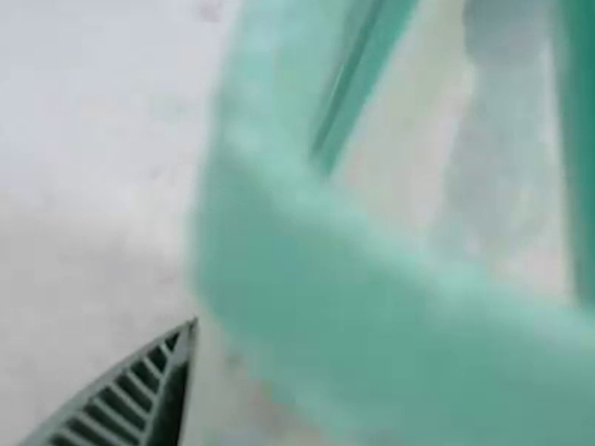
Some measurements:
Checking: how far is pixel (159, 9) from pixel (88, 67), in m? Leave out the unit.

0.055

Is pixel (125, 95) nearer the camera than pixel (20, 393), or is it the reverse?

pixel (20, 393)

What's the camera depth reading for pixel (159, 9), in m? Leave out the unit.

0.350

0.1 m — is pixel (64, 136) closer than that to the camera? (Y/N)

N

Is the separation between pixel (142, 256) and the camera under 0.44 m? (Y/N)

Y

Give the depth of pixel (88, 67) relative to the camera. Use m. Leave out the unit.

0.321

Not the pixel distance, the real one: how far is pixel (64, 136) from pixel (125, 95), in m? Leave out the unit.

0.036

camera to pixel (87, 156) distance pls
Use m. Leave out the unit.

0.291

